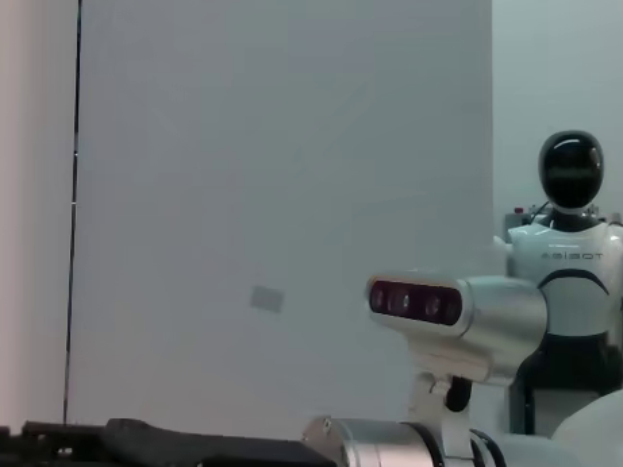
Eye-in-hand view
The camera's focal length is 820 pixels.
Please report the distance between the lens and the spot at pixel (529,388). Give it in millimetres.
Looks like 2326mm.
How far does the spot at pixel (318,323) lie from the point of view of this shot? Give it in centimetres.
Close to 74.9cm.
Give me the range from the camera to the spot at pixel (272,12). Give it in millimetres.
Its depth is about 782mm.
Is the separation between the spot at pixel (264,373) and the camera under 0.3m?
No
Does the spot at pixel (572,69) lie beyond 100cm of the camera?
Yes
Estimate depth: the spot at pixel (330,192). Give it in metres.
Estimated at 0.758m.
